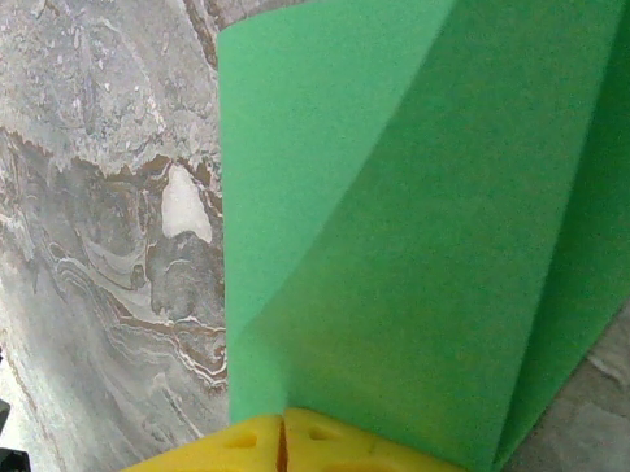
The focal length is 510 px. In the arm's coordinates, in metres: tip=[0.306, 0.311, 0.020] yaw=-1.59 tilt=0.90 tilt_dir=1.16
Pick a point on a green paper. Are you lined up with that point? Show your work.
Green paper: pixel (409, 134)
Spot straight below the gripper: (299, 429)
Error right in the picture ≈ 0.025 m
Error up in the picture ≈ 0.052 m
Picture right, in the arm's axes = (cos(yaw), sin(yaw)) = (cos(-1.59), sin(-1.59)) = (-0.019, -1.000)
Picture up, in the arm's axes = (-sin(yaw), cos(yaw)) = (1.000, -0.019)
Move = error right × picture right + error up × picture up = 0.025 × (-0.019, -1.000) + 0.052 × (1.000, -0.019) = (0.052, -0.026) m
Target = tip + move = (0.306, 0.311) + (0.052, -0.026) = (0.358, 0.285) m
Length of the move = √(0.052² + (-0.026)²) = 0.058 m
Lined up (within 0.02 m)? 0.058 ≥ 0.02, so no
